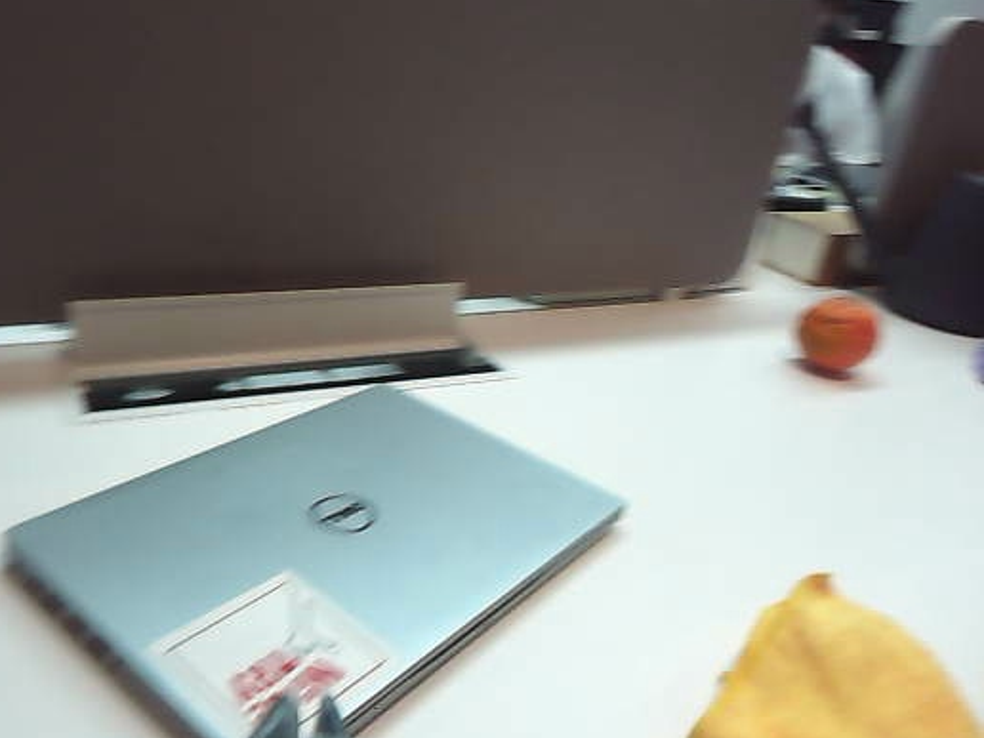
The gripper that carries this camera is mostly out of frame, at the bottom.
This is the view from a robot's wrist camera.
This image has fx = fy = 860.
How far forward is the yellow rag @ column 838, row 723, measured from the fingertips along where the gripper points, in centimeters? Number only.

22.4

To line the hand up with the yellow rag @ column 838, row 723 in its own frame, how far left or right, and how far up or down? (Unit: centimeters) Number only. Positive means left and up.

(-22.2, -26.6)

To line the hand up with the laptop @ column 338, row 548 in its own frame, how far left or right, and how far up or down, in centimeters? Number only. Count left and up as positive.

(2.4, -24.9)

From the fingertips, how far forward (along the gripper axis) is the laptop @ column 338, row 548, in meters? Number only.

0.330

